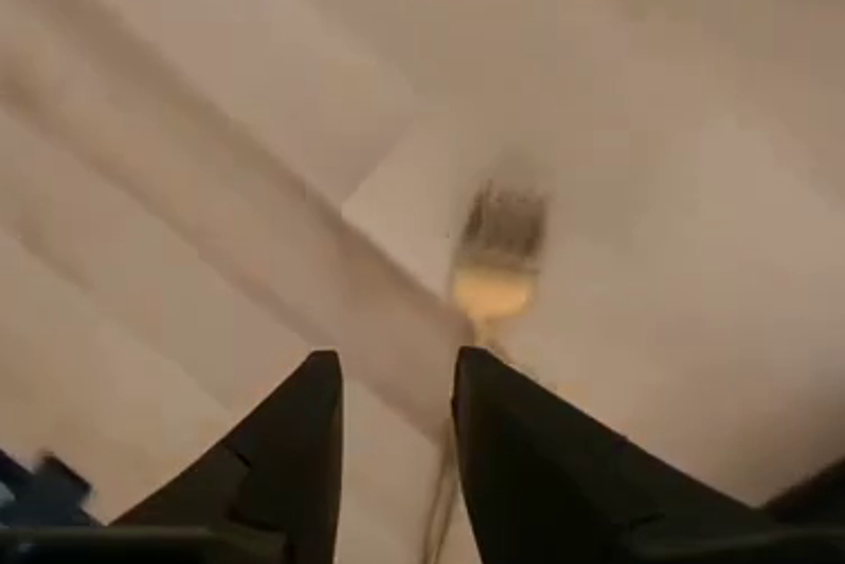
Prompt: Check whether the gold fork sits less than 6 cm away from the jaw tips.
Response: Nope.

